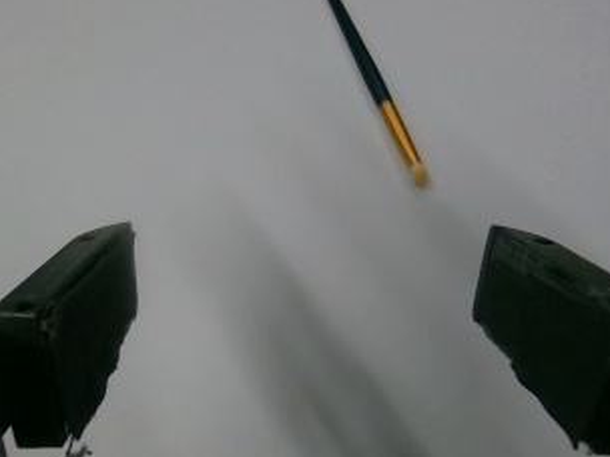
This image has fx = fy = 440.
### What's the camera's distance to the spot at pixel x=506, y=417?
around 0.156 m

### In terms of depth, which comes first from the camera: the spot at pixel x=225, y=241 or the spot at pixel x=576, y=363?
the spot at pixel x=576, y=363

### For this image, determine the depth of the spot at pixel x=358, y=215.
around 0.189 m

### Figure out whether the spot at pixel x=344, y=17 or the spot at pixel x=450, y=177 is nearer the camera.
the spot at pixel x=450, y=177

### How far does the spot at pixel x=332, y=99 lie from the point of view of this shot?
around 0.214 m

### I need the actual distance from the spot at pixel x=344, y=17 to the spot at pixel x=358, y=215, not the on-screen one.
around 0.113 m

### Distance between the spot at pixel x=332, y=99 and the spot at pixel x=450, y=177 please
around 0.067 m

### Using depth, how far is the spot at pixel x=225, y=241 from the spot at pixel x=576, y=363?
around 0.138 m

